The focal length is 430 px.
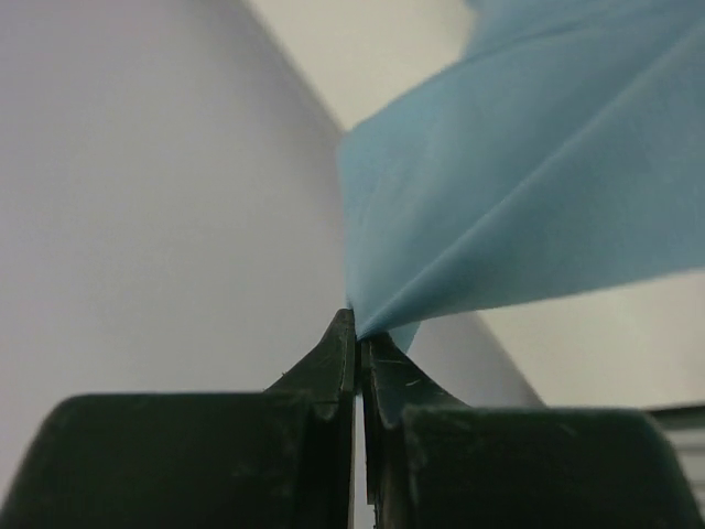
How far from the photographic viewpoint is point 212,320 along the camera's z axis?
0.379 meters

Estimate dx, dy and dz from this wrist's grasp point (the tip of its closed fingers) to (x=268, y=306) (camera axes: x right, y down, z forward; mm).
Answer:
(-85, 20, 254)

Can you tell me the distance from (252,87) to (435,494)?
53.4cm

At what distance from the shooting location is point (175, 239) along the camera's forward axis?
394mm

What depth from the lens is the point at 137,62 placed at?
0.453m

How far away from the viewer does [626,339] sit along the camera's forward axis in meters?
0.307

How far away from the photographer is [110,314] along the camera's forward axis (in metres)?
0.349

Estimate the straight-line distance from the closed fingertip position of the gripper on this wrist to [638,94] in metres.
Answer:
0.175

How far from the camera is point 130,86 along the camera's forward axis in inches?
17.24

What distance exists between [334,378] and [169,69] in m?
0.488

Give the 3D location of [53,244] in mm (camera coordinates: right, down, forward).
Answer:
(-253, -18, 353)

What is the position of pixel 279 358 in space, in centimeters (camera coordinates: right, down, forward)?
(-7.1, 8.4, 38.7)

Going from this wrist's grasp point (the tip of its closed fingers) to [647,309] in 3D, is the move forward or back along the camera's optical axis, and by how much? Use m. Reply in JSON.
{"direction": "forward", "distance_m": 0.136}

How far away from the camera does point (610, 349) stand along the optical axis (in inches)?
12.60

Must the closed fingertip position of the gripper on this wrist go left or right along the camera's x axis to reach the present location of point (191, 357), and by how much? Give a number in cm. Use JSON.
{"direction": "left", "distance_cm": 14.1}

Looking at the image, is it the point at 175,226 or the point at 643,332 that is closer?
the point at 643,332

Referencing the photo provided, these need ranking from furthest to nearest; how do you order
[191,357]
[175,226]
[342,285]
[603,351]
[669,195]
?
[342,285] > [175,226] > [191,357] > [603,351] > [669,195]

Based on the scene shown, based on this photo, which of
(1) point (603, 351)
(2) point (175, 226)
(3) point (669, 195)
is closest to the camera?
(3) point (669, 195)

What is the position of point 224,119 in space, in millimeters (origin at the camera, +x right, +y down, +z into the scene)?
(-146, -158, 466)

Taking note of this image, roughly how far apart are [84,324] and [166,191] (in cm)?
14.2

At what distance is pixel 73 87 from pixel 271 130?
194 mm

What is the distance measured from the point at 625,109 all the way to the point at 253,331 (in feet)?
1.046

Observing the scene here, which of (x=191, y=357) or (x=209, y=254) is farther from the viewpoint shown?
(x=209, y=254)

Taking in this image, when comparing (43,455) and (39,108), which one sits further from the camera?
(39,108)

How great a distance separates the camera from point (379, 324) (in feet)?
0.410

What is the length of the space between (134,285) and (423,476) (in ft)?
1.271

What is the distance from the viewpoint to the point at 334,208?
47.5 cm
